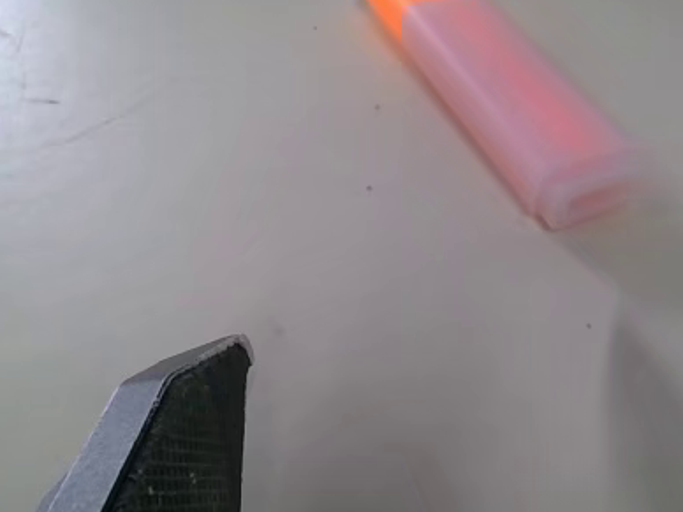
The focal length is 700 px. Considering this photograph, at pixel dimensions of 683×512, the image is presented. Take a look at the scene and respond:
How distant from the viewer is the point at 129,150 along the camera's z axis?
16.5 centimetres

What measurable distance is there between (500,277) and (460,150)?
39 millimetres

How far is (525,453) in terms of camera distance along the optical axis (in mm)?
112

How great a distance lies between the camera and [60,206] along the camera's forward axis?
0.154m

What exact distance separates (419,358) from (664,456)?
1.77 inches

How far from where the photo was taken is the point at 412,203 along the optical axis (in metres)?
0.154

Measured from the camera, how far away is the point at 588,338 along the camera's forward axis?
0.128 metres

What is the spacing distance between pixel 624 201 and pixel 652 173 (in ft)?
0.039

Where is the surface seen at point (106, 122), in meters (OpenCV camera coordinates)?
(-0.055, -0.031, 0.172)

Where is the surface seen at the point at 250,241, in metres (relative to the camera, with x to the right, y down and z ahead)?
(-0.018, -0.003, 0.146)

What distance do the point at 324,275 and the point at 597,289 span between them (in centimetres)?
5.5

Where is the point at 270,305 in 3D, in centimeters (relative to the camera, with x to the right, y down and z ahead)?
(-1.3, 1.0, 13.4)

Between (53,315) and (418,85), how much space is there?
0.337 feet

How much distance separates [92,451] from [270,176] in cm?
9.8

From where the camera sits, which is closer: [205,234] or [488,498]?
[488,498]

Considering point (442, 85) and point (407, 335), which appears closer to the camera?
point (407, 335)

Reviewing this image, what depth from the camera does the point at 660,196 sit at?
15.0 cm

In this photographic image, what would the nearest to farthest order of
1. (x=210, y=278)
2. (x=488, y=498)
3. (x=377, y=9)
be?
(x=488, y=498) → (x=210, y=278) → (x=377, y=9)

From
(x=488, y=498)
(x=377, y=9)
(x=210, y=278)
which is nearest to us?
(x=488, y=498)

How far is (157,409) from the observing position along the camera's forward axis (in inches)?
2.92

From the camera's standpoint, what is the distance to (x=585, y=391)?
0.394ft

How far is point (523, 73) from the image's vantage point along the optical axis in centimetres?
16.1

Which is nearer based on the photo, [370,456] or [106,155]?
[370,456]
